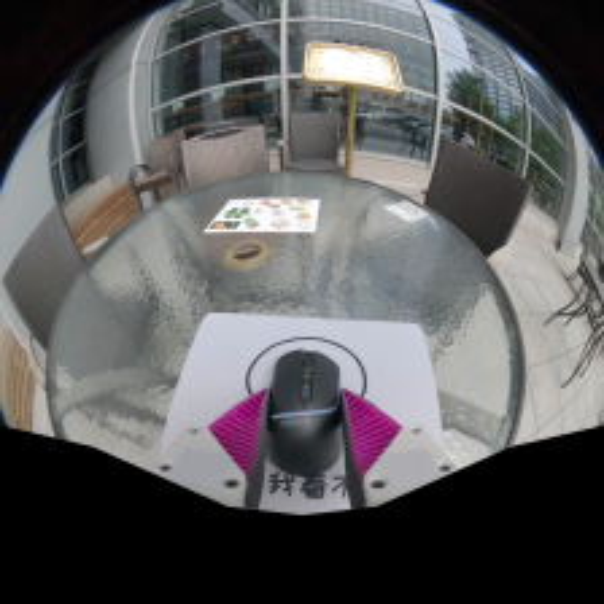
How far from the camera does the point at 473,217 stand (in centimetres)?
80.9

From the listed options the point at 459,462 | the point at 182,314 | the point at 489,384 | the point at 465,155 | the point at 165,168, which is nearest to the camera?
the point at 459,462

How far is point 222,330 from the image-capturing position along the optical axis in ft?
0.863

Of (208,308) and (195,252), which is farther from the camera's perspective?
(195,252)

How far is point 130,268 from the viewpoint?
35.8 cm

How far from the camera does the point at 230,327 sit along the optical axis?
266 millimetres

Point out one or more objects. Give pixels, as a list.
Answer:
- round glass desk (163, 297)
- lit ceiling panel (346, 63)

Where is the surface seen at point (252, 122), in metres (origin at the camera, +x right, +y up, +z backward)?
(-0.604, 2.134, -2.164)

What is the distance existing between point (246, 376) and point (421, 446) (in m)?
0.182

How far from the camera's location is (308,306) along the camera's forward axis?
0.947ft

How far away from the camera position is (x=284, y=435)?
138 millimetres

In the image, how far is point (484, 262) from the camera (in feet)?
1.160

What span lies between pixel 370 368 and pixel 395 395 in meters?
0.039

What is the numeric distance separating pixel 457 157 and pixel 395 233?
849mm

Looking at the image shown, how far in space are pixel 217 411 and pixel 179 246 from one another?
0.321m

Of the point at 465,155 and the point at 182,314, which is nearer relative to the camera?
the point at 182,314

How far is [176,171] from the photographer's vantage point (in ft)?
6.300

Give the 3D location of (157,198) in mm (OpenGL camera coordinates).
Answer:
(-1962, 1395, -2520)
